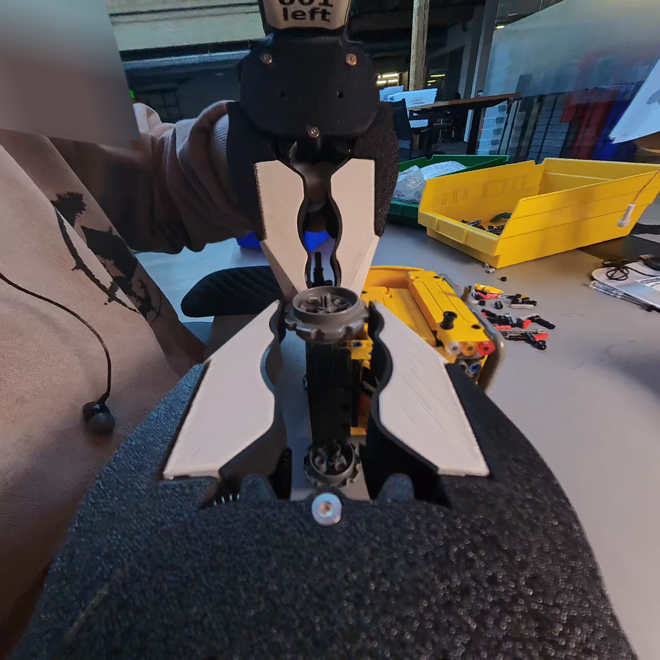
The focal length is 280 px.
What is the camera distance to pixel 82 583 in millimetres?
46

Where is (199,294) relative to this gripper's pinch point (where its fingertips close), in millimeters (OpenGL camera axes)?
(-195, 39, -263)

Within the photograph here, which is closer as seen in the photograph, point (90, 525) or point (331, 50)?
point (90, 525)

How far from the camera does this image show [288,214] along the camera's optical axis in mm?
147

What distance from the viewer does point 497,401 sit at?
9.22 inches

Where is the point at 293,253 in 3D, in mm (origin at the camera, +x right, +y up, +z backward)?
(-20, 41, -147)

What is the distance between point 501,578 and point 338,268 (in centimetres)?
13.1

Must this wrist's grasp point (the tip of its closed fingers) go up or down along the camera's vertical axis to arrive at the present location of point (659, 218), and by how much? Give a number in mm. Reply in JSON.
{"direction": "up", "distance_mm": 205}

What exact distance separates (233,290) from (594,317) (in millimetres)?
451

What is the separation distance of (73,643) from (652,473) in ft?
0.938

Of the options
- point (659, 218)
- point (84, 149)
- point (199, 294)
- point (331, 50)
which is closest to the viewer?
point (331, 50)

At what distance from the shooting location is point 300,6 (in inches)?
4.91

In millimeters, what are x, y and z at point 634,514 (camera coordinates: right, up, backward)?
(179, -108, -162)

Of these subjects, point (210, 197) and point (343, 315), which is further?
point (210, 197)

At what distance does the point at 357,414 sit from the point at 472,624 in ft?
0.414

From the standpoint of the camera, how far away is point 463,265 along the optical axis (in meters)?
0.442

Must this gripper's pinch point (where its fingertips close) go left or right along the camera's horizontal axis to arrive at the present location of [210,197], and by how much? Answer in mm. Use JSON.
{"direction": "left", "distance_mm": 119}

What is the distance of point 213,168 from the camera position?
257 mm

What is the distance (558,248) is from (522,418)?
35.2 centimetres

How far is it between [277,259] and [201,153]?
18.2cm

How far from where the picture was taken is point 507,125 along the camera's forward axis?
478.2 centimetres

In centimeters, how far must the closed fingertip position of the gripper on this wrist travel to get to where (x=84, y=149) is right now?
29.0

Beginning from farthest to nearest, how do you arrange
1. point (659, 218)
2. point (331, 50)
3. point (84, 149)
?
point (659, 218) → point (84, 149) → point (331, 50)

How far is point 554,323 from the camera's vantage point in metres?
0.307

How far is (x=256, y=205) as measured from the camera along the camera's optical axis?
0.146 m

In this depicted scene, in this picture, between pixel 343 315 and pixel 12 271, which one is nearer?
pixel 343 315

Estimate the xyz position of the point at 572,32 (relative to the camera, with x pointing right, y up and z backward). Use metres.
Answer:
(3.053, 3.745, -3.481)
